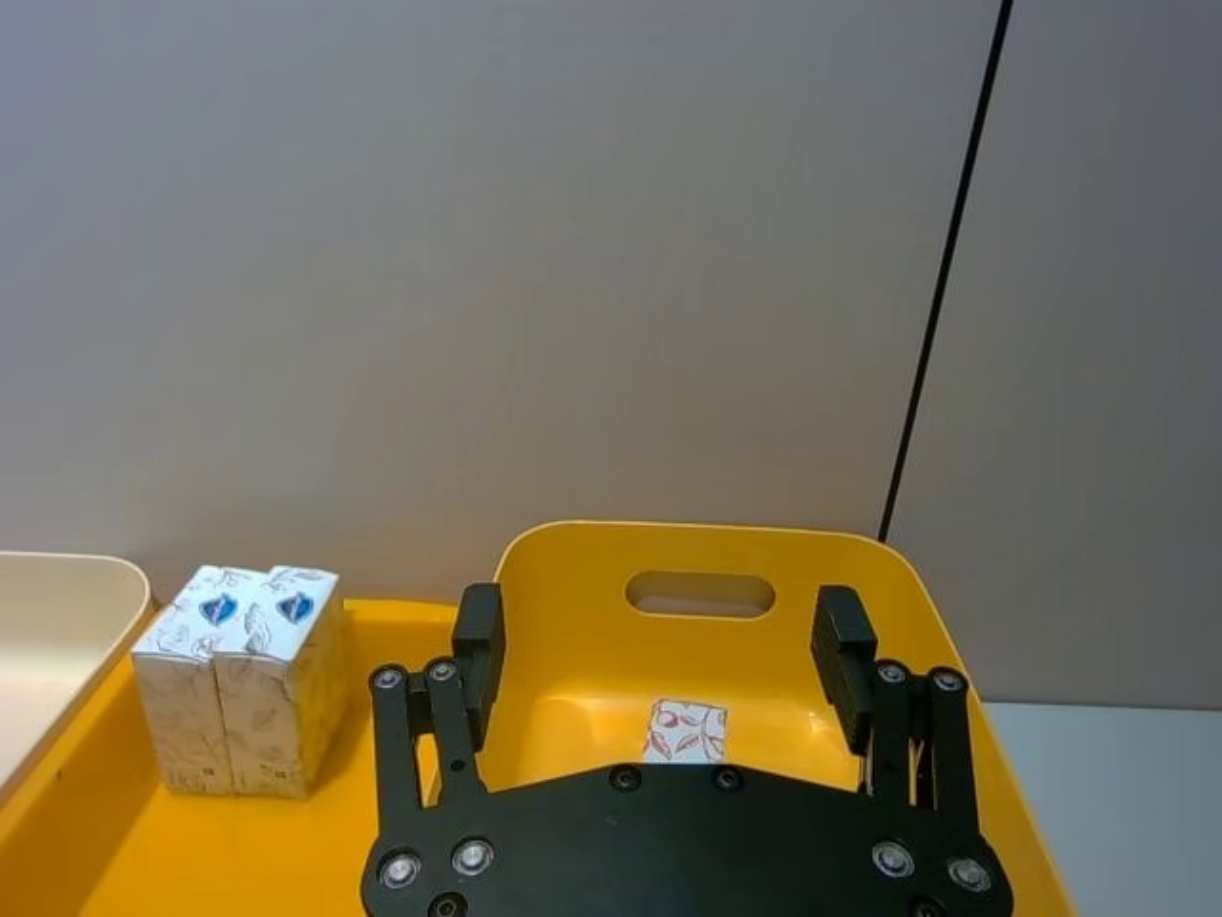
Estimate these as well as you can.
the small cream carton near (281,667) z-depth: 32.5 cm.
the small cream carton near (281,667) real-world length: 11.3 cm.
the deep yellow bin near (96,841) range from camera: 33.5 cm.
